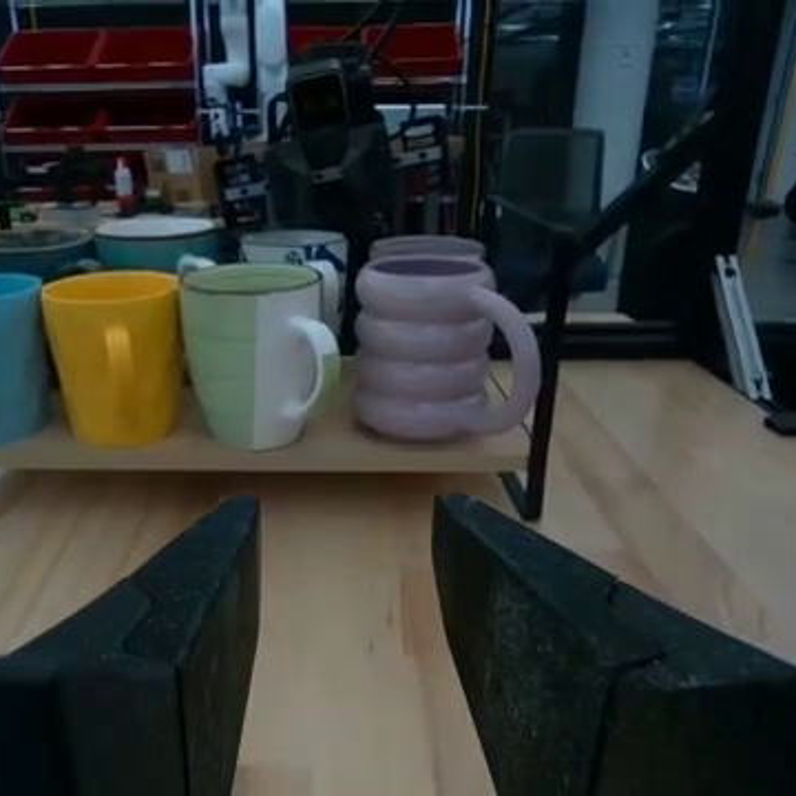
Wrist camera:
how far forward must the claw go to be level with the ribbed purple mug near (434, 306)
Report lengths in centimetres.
The ribbed purple mug near (434, 306): 31.5 cm.

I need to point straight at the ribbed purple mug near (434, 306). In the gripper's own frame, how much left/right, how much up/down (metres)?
Move 0.070 m right and 0.032 m down.

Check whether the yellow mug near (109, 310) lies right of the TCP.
No

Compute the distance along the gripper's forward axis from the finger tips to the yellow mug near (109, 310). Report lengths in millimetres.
313 mm along the approach axis.

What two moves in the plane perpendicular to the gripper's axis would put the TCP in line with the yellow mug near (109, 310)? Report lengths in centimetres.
Go 11.9 cm left and 3.5 cm down.

